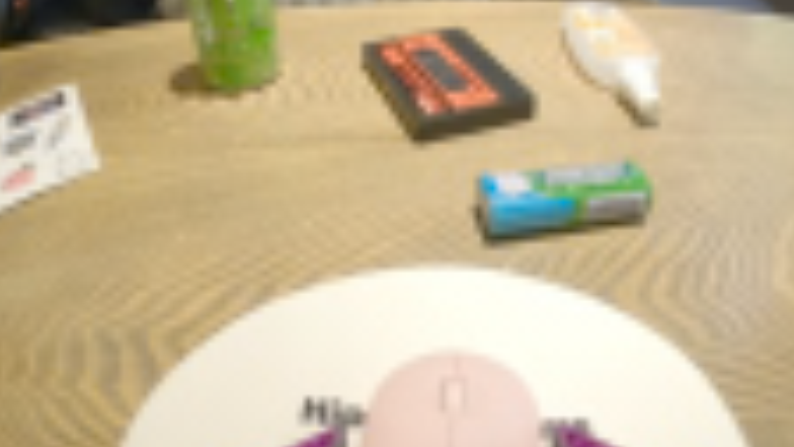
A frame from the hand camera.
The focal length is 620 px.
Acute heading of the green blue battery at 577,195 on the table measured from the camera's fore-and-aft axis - 89°
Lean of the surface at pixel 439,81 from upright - 89°
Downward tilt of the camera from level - 41°
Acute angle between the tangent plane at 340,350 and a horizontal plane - 1°
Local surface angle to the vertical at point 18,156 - 90°
